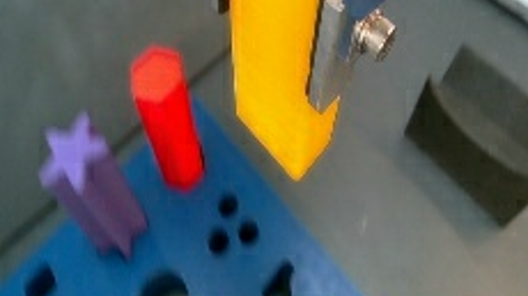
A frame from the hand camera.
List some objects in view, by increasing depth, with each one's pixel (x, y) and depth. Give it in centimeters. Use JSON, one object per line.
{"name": "purple star-shaped peg", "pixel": [83, 173], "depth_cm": 23.0}
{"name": "red hexagonal peg", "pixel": [159, 88], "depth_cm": 25.6}

